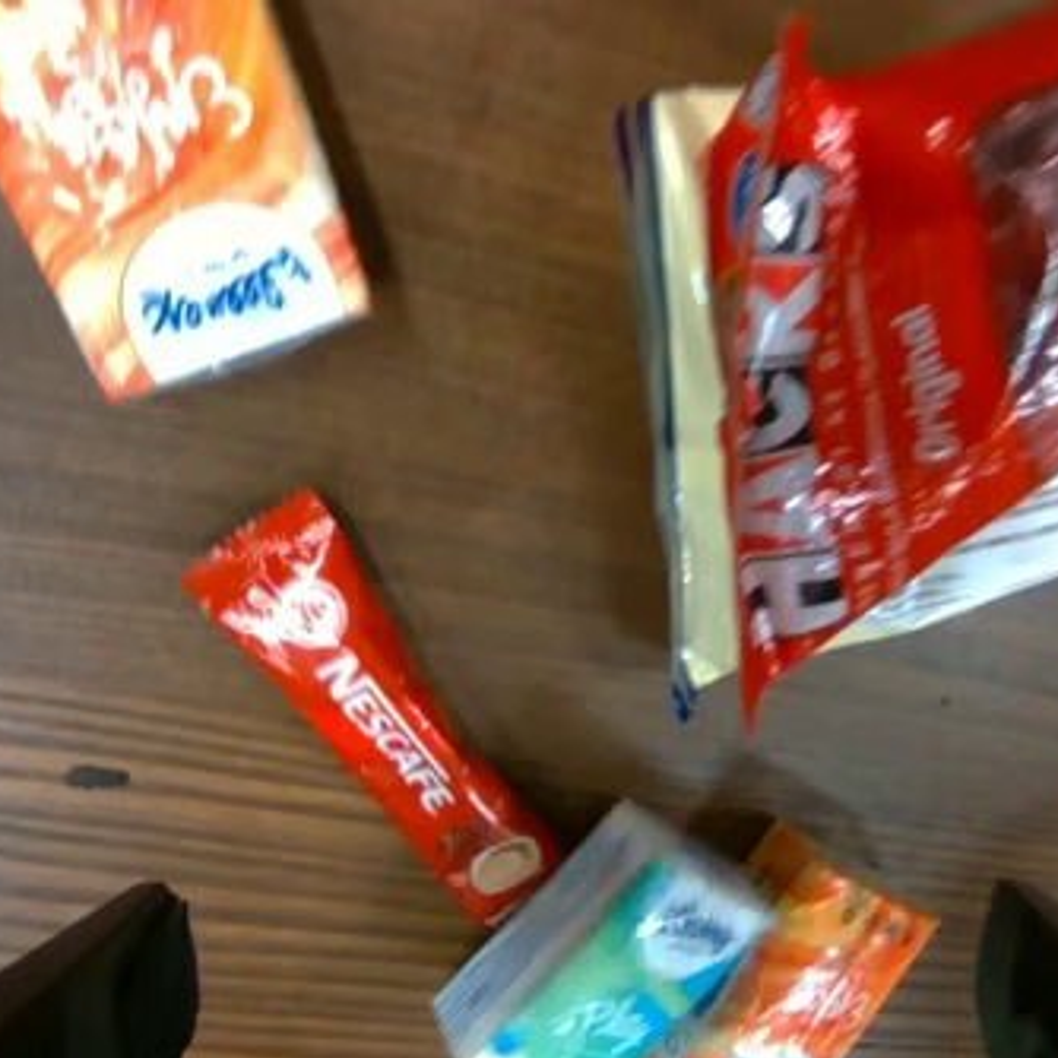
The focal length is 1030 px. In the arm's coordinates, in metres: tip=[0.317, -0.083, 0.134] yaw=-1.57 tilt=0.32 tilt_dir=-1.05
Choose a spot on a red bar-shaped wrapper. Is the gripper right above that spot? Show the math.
Red bar-shaped wrapper: at (280, 587)
Spot straight below the gripper: (398, 535)
Error right in the image ~ -0.026 m
Error up in the image ~ -0.006 m
Image right, in the arm's axes = (cos(yaw), sin(yaw)) = (cos(-1.57), sin(-1.57)) = (0.001, -1.000)
Image up, in the arm's axes = (-sin(yaw), cos(yaw)) = (1.000, 0.001)
Move = error right * image right + error up * image up = -0.026 * (0.001, -1.000) + (-0.006) * (1.000, 0.001) = (-0.006, 0.026) m
Goal = tip + move = (0.317, -0.083) + (-0.006, 0.026) = (0.311, -0.057) m
Distance to move = sqrt((-0.006)**2 + 0.026**2) = 0.027 m
Lined up (within 0.02 m)? 0.027 >= 0.02, so no
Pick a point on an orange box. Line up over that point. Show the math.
Orange box: at (131, 106)
Spot straight below the gripper: (398, 535)
Error right in the image ~ -0.044 m
Error up in the image ~ 0.083 m
Image right, in the arm's axes = (cos(yaw), sin(yaw)) = (cos(-1.57), sin(-1.57)) = (0.001, -1.000)
Image up, in the arm's axes = (-sin(yaw), cos(yaw)) = (1.000, 0.001)
Move = error right * image right + error up * image up = -0.044 * (0.001, -1.000) + 0.083 * (1.000, 0.001) = (0.083, 0.044) m
Goal = tip + move = (0.317, -0.083) + (0.083, 0.044) = (0.400, -0.039) m
Distance to move = sqrt(0.083**2 + 0.044**2) = 0.094 m
Lined up before the move (within 0.02 m)? 0.094 >= 0.02, so no
